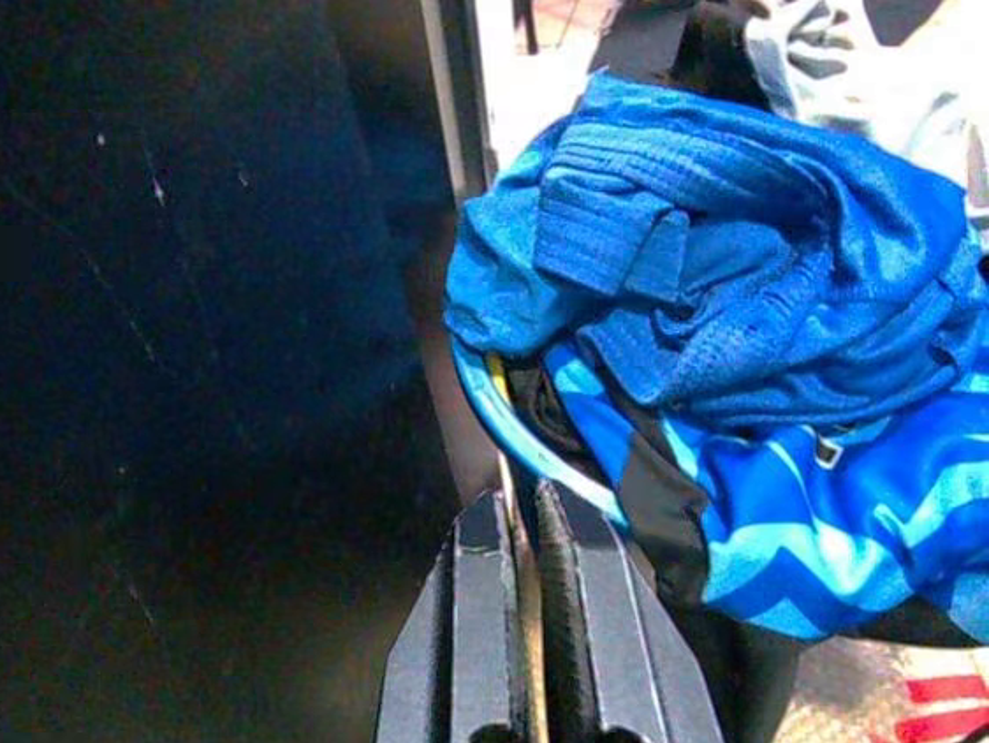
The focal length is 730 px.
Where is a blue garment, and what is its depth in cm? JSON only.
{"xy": [761, 268], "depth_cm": 33.0}
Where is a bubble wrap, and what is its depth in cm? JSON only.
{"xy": [877, 713], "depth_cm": 53.0}
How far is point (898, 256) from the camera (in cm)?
29.0
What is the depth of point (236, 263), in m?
0.202
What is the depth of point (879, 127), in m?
0.361
